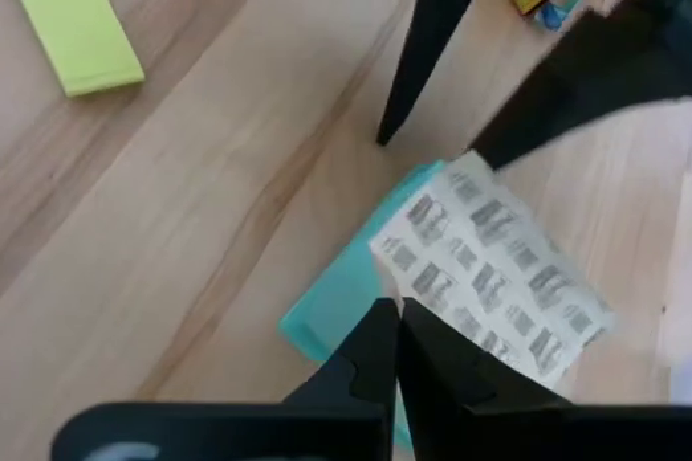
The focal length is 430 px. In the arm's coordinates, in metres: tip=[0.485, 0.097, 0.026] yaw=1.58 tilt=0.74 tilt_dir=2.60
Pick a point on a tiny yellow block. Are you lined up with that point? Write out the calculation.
Tiny yellow block: at (94, 61)
Spot straight below the gripper: (348, 321)
Error right in the picture ≈ -0.076 m
Error up in the picture ≈ 0.064 m
Picture right, in the arm's axes = (cos(yaw), sin(yaw)) = (cos(1.58), sin(1.58)) = (-0.009, 1.000)
Picture up, in the arm's axes = (-sin(yaw), cos(yaw)) = (-1.000, -0.009)
Move = error right × picture right + error up × picture up = -0.076 × (-0.009, 1.000) + 0.064 × (-1.000, -0.009) = (-0.063, -0.077) m
Target = tip + move = (0.485, 0.097) + (-0.063, -0.077) = (0.422, 0.020) m
Distance to move = √((-0.063)² + (-0.077)²) = 0.099 m
Lined up (within 0.02 m)? 0.099 ≥ 0.02, so no
